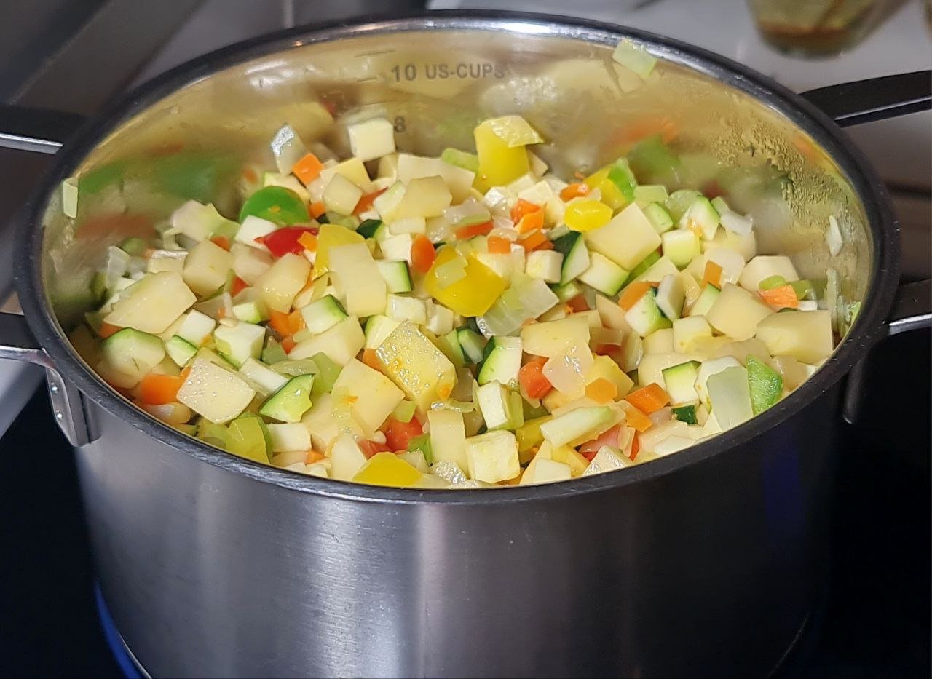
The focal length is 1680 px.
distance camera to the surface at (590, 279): 0.473 m
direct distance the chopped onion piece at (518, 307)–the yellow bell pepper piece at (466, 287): 0.016 m
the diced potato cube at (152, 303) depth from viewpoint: 0.445 m
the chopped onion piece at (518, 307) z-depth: 0.461 m
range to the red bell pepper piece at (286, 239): 0.475 m
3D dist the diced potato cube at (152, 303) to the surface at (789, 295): 0.172 m
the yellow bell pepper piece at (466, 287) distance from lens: 0.457 m
